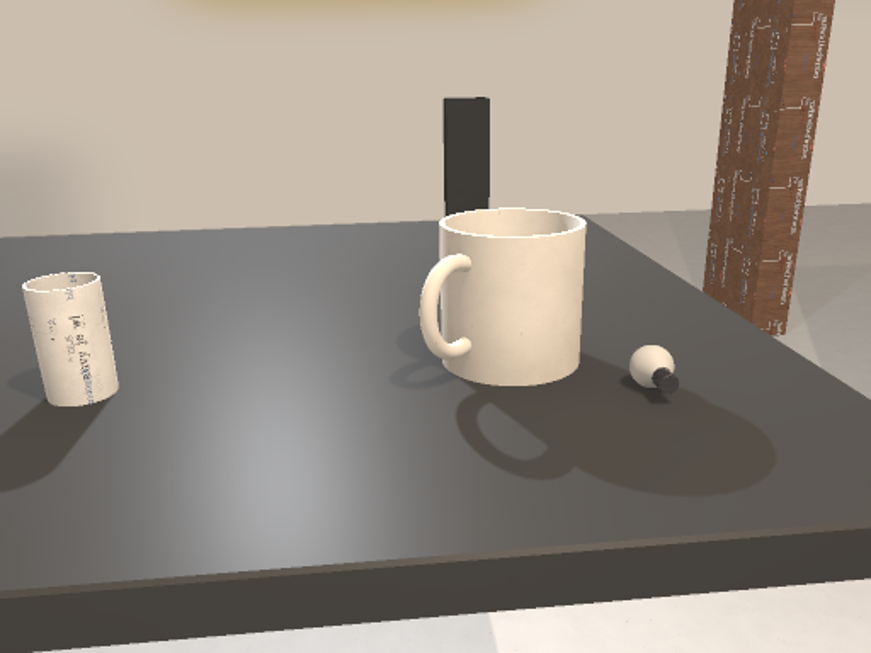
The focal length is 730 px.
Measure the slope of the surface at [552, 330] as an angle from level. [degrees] 90°
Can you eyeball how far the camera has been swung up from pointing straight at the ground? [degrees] 70°
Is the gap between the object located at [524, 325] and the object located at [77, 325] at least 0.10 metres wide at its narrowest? yes
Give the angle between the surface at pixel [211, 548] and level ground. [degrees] 0°
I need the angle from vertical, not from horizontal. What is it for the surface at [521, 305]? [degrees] 0°
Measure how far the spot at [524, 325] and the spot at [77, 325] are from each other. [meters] 0.26 metres
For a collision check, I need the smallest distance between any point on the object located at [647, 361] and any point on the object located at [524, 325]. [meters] 0.04 metres
